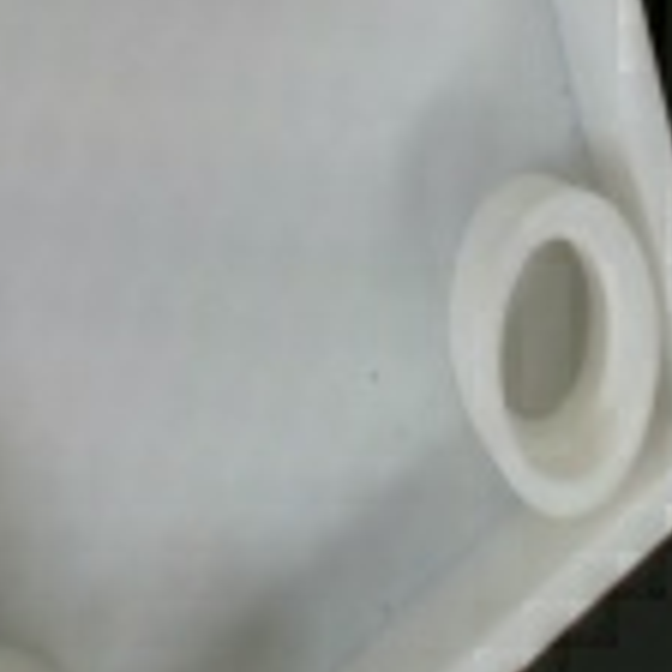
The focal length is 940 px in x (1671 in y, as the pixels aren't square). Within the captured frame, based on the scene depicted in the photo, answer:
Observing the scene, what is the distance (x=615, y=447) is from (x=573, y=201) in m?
0.026

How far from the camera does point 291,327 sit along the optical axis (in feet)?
0.601

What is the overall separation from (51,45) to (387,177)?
0.063m

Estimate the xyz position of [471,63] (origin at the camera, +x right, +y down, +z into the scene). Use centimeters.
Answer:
(2.6, -3.0, 18.3)

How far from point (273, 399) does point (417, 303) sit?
0.030 meters

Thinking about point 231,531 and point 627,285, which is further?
point 231,531

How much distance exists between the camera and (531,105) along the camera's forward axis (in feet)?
0.606

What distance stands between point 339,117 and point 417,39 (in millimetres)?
17

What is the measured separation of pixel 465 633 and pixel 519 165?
0.174 ft

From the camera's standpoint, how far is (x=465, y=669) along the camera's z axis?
0.543 ft

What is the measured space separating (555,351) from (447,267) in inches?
0.95

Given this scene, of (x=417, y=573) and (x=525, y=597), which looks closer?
(x=525, y=597)

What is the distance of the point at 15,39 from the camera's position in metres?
0.174

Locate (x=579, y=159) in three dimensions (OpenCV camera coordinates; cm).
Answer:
(4.8, -2.0, 18.6)

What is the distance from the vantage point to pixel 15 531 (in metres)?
0.181

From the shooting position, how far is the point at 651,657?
0.200 m

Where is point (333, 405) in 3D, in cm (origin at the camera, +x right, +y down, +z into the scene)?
(-0.1, 0.8, 18.5)

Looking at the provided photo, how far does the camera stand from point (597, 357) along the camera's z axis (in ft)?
0.587

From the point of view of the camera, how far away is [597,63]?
0.171 m

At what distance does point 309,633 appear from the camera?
19.0 cm
